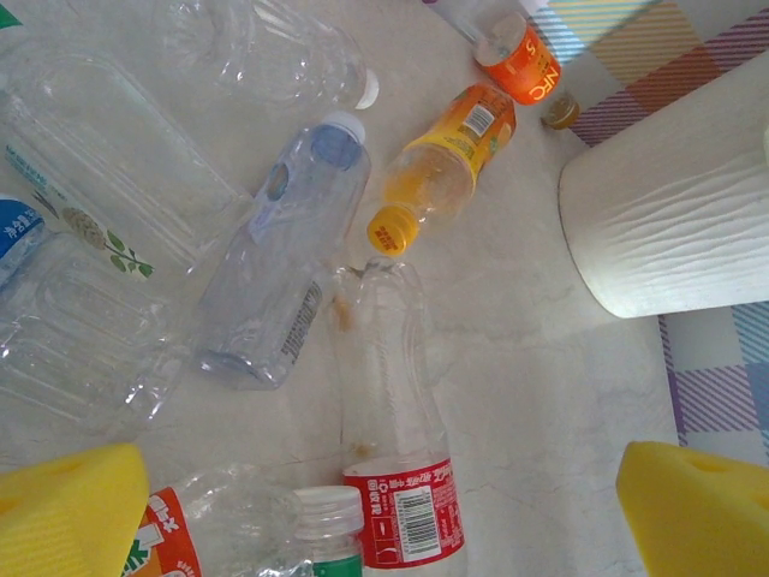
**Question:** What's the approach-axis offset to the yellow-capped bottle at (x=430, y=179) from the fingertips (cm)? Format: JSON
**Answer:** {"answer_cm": 26.2}

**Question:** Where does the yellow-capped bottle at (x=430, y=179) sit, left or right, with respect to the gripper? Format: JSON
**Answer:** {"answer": "right"}

